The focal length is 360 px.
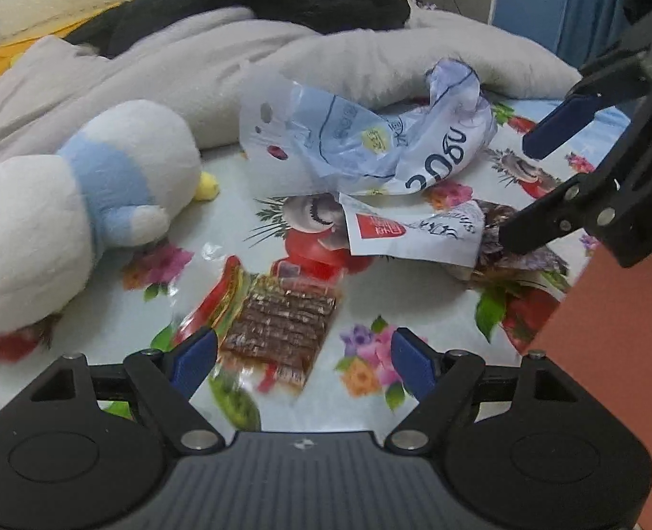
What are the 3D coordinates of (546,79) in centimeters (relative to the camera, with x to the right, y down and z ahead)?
(42.7, -34.4, 51.0)

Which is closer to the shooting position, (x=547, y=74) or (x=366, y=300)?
(x=366, y=300)

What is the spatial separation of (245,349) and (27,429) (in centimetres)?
15.4

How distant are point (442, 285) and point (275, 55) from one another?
0.993ft

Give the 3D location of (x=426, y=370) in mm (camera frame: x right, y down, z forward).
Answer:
(32, 34, 106)

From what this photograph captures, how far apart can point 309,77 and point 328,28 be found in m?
0.241

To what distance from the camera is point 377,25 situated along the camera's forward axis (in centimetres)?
48.8

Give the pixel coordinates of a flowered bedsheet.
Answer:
[115,409]

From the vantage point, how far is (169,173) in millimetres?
226

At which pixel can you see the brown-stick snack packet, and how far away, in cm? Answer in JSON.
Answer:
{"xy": [280, 327], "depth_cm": 21.2}

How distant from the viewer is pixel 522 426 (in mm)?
61

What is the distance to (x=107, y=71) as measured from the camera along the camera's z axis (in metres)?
0.324

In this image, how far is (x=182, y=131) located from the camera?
0.237 m

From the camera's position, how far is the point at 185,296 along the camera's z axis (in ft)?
0.743

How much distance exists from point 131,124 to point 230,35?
9.80 inches

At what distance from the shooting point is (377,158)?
1.046ft

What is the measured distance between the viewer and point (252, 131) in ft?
0.932

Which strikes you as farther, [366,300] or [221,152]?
[221,152]

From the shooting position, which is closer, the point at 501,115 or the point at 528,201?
the point at 528,201
